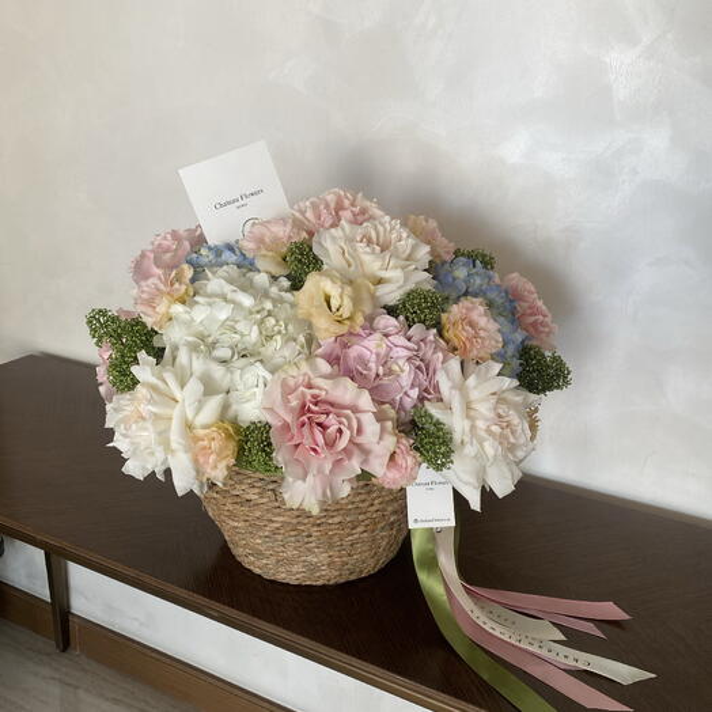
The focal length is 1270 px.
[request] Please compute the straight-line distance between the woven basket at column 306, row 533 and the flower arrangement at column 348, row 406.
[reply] 0.156 metres
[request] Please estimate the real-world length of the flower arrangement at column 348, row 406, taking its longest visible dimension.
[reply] 0.540 metres
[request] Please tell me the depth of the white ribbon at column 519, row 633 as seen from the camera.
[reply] 1.094 metres
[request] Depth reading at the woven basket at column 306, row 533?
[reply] 1.090 metres
